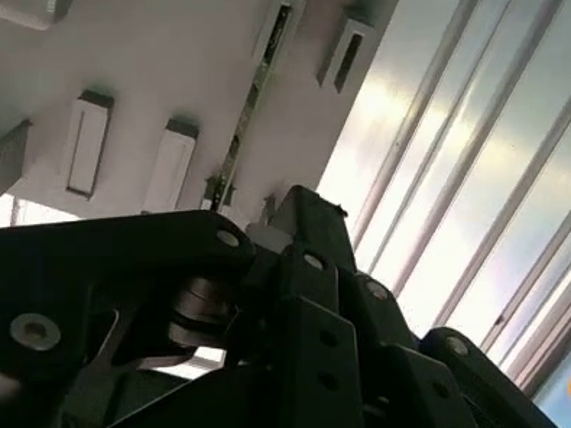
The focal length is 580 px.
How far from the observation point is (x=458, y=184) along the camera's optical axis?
339 mm

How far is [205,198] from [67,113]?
0.285 ft

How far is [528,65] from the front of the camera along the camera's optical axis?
310mm

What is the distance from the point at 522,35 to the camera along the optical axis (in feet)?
0.99

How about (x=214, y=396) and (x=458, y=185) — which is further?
(x=458, y=185)

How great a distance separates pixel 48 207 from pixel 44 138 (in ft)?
0.15

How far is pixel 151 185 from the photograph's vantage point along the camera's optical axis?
31.8 cm

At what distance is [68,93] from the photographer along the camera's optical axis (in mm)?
303

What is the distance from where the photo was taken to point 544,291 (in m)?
0.37

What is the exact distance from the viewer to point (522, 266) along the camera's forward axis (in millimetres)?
365

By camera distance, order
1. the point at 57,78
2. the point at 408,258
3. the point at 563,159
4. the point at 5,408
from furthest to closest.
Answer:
the point at 408,258 > the point at 563,159 > the point at 57,78 > the point at 5,408

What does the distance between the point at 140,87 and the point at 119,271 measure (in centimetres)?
22.8

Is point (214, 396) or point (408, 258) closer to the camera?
point (214, 396)

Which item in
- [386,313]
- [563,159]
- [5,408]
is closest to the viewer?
[5,408]

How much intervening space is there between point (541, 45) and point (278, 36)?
0.460ft

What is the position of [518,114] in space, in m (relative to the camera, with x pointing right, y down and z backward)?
(0.128, -0.054, -0.321)

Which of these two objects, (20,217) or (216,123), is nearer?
(216,123)

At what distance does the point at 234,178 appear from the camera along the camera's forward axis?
12.89 inches

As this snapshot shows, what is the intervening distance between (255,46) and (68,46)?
9.5cm

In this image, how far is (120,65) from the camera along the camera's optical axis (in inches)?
11.71

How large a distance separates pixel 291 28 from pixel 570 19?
14.6 centimetres

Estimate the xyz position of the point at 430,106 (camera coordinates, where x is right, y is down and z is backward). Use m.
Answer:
(0.079, -0.058, -0.318)

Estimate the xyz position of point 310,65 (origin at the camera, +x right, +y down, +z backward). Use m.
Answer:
(0.012, -0.076, -0.301)
